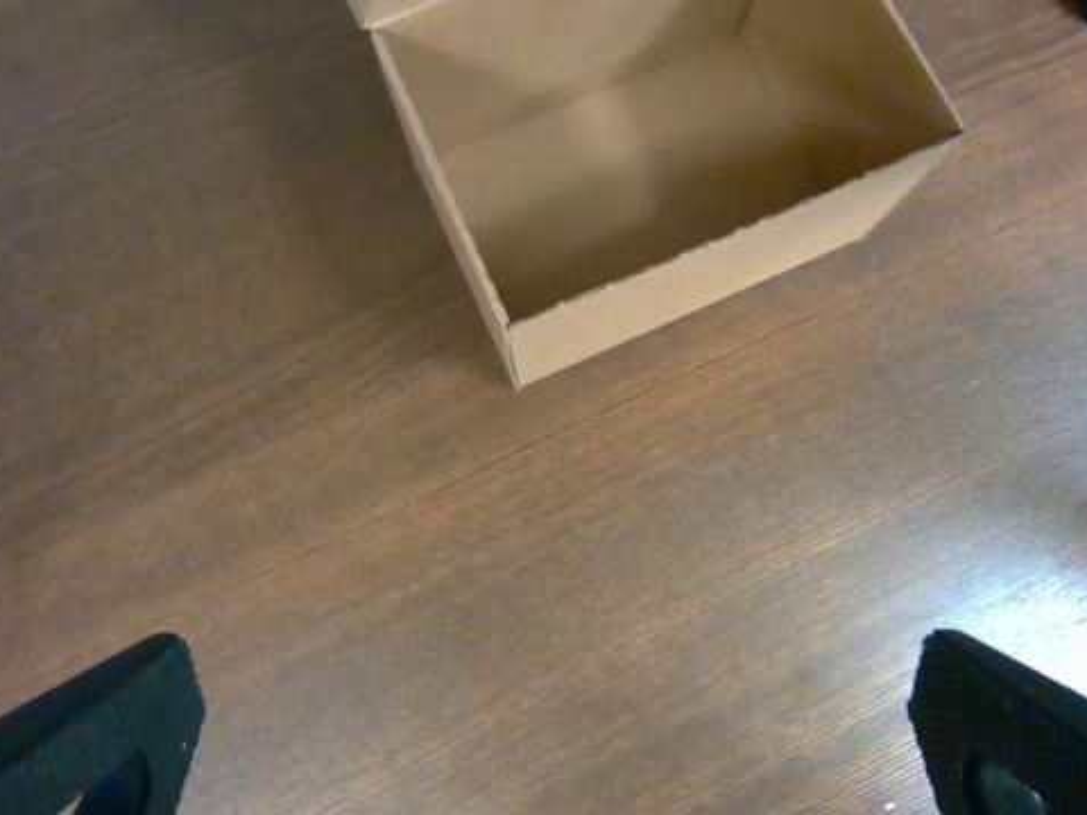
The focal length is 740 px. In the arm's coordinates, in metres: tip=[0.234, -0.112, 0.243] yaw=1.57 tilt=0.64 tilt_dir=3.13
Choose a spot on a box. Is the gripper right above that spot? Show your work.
Box: at (666, 146)
Spot straight below the gripper: (559, 578)
Gap right in the image: about 0.054 m
Gap up in the image: about 0.220 m
Image right, in the arm's axes = (cos(yaw), sin(yaw)) = (cos(1.57), sin(1.57)) = (0.001, 1.000)
Image up, in the arm's axes = (-sin(yaw), cos(yaw)) = (-1.000, 0.001)
Move = gap right * image right + gap up * image up = 0.054 * (0.001, 1.000) + 0.220 * (-1.000, 0.001) = (-0.220, 0.054) m
New position = tip + move = (0.234, -0.112) + (-0.220, 0.054) = (0.014, -0.058) m
Length of the move = sqrt((-0.220)^2 + 0.054^2) = 0.227 m
Lined up (within 0.02 m)? 0.227 >= 0.02, so no
